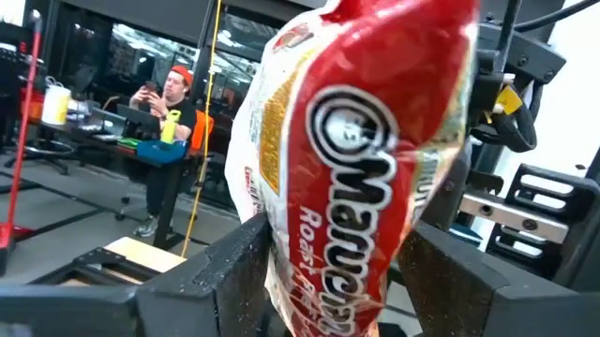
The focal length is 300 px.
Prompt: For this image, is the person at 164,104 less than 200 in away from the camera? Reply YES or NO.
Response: YES

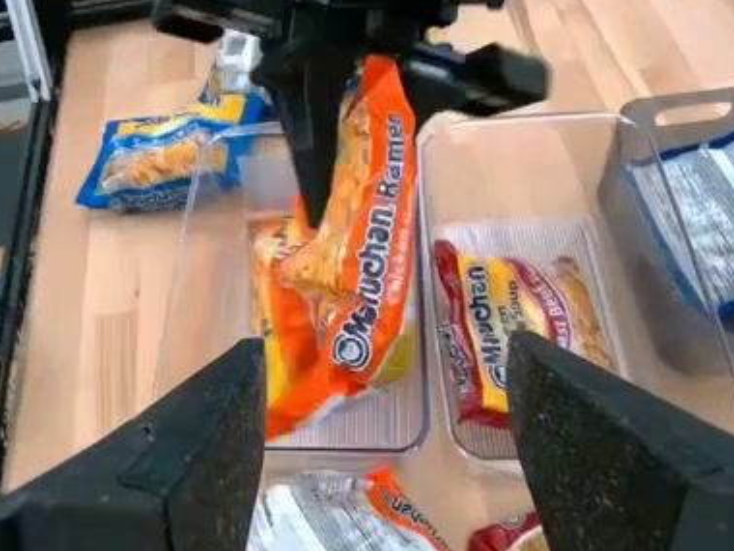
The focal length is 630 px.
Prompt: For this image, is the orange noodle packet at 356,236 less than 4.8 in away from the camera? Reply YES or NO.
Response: NO

